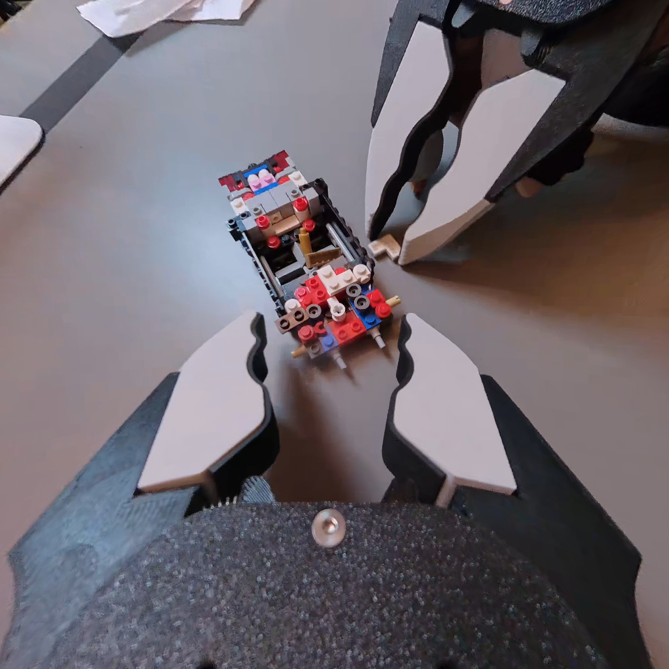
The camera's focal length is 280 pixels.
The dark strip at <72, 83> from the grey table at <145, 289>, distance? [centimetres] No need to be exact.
Just about 27cm.
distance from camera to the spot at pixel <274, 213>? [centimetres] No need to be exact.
Roughly 16cm from the viewpoint.
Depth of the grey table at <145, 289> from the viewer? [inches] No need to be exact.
7in or so.
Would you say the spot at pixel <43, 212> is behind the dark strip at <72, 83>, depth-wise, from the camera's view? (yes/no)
no
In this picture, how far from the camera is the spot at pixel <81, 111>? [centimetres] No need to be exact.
25cm from the camera.
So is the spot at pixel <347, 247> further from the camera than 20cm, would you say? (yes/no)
no
